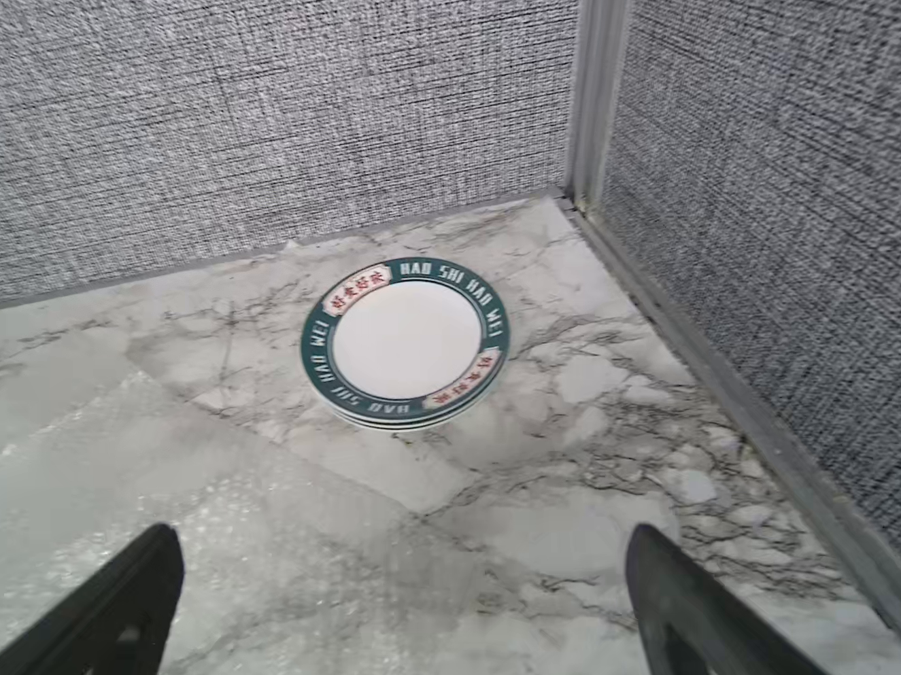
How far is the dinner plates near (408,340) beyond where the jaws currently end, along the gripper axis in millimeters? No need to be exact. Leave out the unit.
300
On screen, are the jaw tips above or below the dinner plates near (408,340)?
below
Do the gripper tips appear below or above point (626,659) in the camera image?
above
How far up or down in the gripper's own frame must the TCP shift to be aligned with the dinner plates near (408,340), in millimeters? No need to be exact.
down 133
